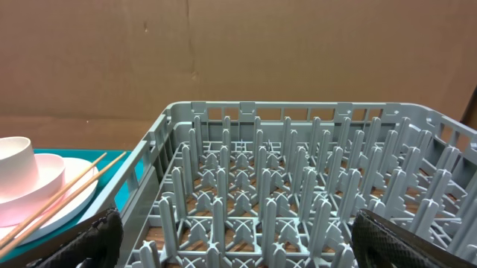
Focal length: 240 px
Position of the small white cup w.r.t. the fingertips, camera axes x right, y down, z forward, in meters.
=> (-0.272, 0.010, 0.205)
